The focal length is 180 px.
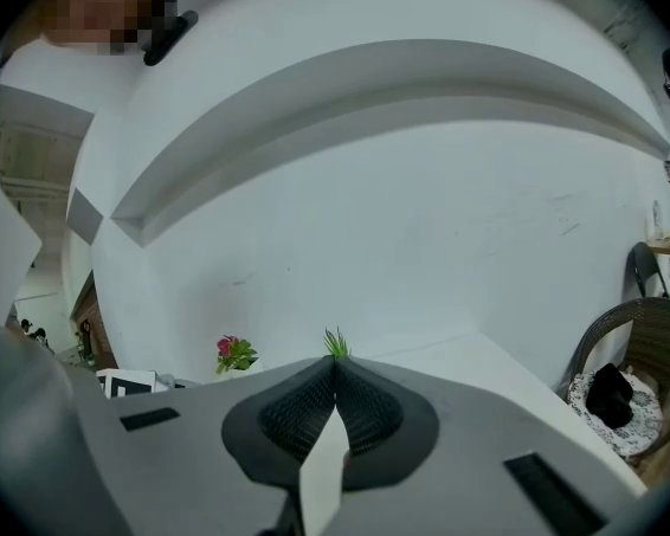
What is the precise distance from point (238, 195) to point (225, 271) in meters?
0.24

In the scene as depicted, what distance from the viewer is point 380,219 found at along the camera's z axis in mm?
424

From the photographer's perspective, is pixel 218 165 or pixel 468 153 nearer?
pixel 468 153

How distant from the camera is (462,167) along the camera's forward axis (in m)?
0.37

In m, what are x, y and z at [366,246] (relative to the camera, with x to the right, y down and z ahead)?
(0.077, -0.052, 0.435)

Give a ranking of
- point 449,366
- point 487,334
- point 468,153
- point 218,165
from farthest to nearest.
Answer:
1. point 218,165
2. point 487,334
3. point 468,153
4. point 449,366

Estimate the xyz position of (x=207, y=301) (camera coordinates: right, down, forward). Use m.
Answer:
(-0.444, 0.116, 0.542)

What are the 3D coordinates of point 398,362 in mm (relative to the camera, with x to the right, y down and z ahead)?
(155, 232, 396)

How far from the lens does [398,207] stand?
414 mm

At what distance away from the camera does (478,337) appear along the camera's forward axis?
37.7cm

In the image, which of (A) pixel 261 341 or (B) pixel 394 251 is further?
(A) pixel 261 341

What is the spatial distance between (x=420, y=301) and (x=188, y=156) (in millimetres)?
830

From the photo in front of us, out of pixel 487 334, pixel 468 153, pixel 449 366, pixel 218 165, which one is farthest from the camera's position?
pixel 218 165

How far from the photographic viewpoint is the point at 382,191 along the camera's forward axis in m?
0.42

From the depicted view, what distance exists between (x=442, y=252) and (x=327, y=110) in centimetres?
50.6

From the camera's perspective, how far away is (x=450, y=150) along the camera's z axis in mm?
375

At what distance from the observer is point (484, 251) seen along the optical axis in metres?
0.38

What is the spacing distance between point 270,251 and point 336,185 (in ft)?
0.83

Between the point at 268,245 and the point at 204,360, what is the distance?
1.851 ft

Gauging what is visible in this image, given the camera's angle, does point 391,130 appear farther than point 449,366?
Yes

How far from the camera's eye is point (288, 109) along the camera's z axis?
0.41 meters

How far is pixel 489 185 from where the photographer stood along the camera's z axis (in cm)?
36.4

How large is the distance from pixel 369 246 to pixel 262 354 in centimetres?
46.5
